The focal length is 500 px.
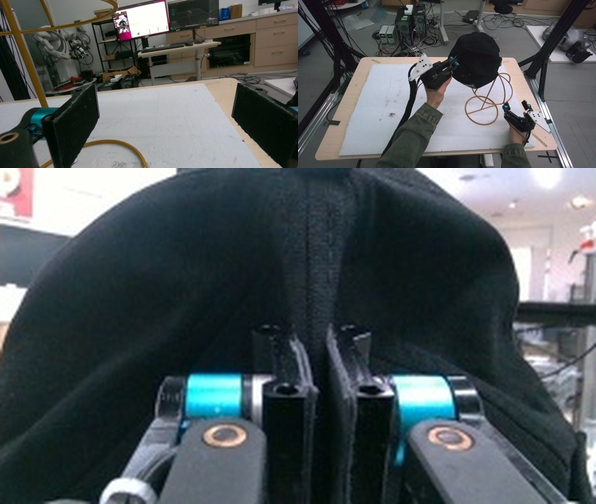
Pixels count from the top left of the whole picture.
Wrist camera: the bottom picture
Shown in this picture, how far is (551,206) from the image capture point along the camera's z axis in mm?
4739

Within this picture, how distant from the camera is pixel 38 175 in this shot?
2.858 meters

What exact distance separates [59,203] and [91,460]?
3.320 m

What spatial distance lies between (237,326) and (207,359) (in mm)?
11

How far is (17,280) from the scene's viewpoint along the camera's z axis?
2746 mm

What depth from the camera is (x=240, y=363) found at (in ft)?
0.416

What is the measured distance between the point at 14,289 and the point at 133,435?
10.096 feet

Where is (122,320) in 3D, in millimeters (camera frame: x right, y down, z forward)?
(-43, -4, 118)

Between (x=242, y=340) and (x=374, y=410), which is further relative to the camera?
(x=242, y=340)

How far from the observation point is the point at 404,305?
0.141 metres

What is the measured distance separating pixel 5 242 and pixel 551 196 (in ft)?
14.692

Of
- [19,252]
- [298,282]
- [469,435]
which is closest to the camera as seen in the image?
[469,435]

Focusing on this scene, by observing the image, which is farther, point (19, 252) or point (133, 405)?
point (19, 252)

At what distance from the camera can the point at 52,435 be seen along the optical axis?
0.366ft

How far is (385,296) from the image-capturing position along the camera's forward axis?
0.140 metres

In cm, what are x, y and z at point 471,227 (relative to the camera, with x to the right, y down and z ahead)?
(4.6, -2.9, 13.7)

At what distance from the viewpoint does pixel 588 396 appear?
2.051m
